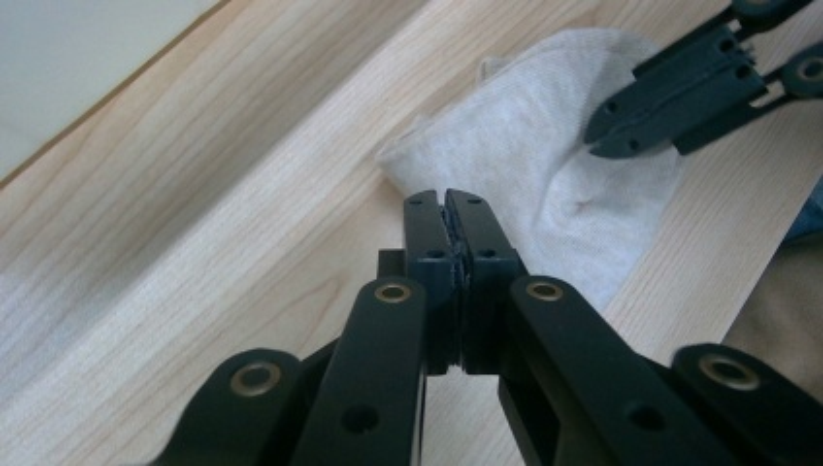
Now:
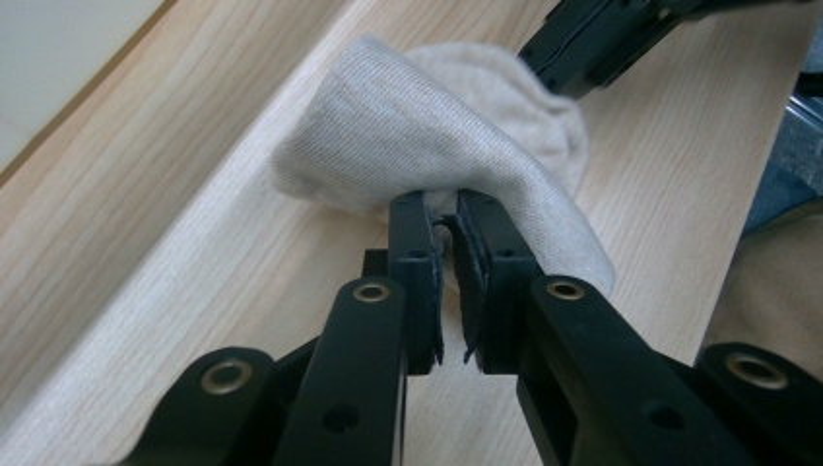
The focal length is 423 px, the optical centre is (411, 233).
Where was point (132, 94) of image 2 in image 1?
out of view
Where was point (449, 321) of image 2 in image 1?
hidden
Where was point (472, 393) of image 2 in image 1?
hidden
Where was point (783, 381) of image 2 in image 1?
on the gripper
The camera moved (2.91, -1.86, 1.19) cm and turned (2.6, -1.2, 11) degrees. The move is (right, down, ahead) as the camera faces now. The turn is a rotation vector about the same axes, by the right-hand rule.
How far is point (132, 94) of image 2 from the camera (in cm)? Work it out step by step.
In image 1: out of view, so can't triangulate
Depth by eye ≈ 12.9 cm
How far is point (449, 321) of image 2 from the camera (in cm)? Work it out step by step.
In image 1: hidden, so can't triangulate
Depth by eye ≈ 12.8 cm
